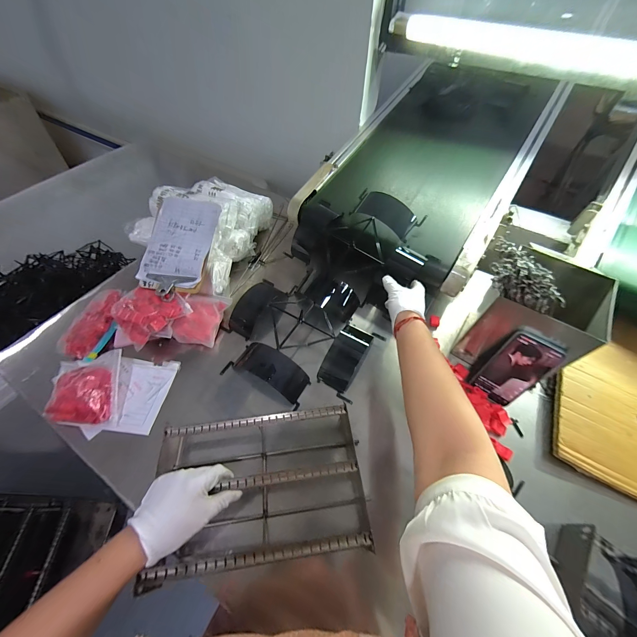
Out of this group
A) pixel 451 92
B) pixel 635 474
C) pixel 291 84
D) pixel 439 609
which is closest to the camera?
pixel 439 609

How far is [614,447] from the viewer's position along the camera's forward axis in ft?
1.562

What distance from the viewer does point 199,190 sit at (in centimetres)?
71.3

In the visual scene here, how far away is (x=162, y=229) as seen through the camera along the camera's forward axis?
617 millimetres

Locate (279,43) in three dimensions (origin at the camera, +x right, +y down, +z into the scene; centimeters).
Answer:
(-20.3, -142.4, 139.6)

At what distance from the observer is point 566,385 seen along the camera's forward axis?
1.725 feet

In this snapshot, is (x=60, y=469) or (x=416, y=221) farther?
(x=60, y=469)

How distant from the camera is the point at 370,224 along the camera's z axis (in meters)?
0.623

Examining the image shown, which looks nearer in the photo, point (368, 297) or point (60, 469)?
point (368, 297)

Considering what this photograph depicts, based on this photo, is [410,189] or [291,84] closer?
[410,189]

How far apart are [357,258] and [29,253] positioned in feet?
4.282

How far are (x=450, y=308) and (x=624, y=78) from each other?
565 millimetres

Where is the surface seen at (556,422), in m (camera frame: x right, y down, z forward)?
(0.441, 0.193, 0.500)

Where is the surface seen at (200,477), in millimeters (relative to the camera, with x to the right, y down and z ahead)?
(-160, 217, 368)

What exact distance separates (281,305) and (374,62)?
28.01 inches

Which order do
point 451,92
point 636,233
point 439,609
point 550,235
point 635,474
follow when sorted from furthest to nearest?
point 451,92
point 550,235
point 636,233
point 635,474
point 439,609

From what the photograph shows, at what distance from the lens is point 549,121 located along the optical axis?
0.761 meters

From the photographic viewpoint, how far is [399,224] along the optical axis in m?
0.683

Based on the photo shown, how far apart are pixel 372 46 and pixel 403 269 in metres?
0.610

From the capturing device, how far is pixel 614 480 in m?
0.452

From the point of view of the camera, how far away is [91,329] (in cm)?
57.7

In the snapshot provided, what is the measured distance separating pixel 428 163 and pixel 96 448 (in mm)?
1009

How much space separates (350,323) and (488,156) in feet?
1.999
